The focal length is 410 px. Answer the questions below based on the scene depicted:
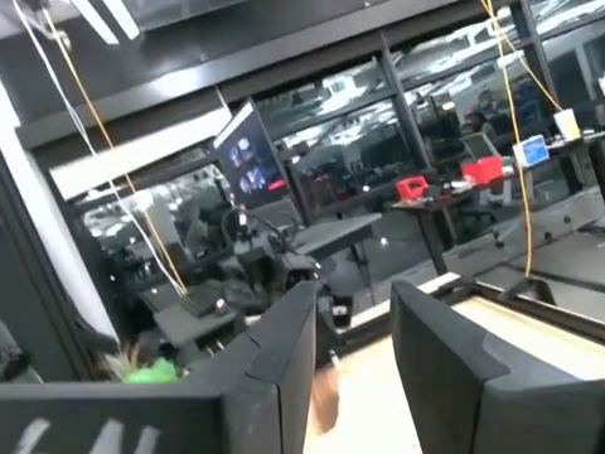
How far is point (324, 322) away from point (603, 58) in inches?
203.50

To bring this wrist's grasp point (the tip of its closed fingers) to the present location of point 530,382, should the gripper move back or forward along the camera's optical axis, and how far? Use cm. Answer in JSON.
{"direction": "back", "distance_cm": 5.3}

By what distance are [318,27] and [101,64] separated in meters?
1.924

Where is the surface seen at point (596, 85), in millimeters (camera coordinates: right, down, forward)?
(3145, -1515, 4222)

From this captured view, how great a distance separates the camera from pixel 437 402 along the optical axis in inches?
2.89

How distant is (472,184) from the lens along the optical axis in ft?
8.566

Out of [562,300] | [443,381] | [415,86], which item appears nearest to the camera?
[443,381]

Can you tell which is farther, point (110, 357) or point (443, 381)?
point (110, 357)

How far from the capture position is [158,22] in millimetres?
3395

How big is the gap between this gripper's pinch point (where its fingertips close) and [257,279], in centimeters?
55.2

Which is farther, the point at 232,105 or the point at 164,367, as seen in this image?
the point at 232,105

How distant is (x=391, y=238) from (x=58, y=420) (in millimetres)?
4277

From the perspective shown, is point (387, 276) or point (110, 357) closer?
point (110, 357)

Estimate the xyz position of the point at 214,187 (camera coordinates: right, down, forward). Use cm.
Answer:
(-80.3, -36.5, 382.4)

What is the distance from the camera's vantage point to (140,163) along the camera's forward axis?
3.728m

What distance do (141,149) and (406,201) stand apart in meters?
2.368

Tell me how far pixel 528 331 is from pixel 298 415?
0.654 metres

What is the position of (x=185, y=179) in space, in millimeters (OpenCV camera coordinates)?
(-1061, -431, 3796)

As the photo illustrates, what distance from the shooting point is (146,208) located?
376.7cm

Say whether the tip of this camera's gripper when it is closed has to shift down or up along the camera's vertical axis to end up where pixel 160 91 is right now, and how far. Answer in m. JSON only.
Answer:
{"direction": "up", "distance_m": 1.200}

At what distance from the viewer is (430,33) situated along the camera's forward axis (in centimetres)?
406.0

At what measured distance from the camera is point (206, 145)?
379.3 centimetres

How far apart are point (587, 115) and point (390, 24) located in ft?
7.732

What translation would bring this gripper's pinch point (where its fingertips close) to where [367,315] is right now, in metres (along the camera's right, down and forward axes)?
(0.135, 0.186, 0.830)

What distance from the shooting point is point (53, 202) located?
11.680 feet

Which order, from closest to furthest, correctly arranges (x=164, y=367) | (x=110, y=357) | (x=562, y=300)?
(x=164, y=367)
(x=110, y=357)
(x=562, y=300)

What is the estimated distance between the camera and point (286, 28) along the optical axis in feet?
12.223
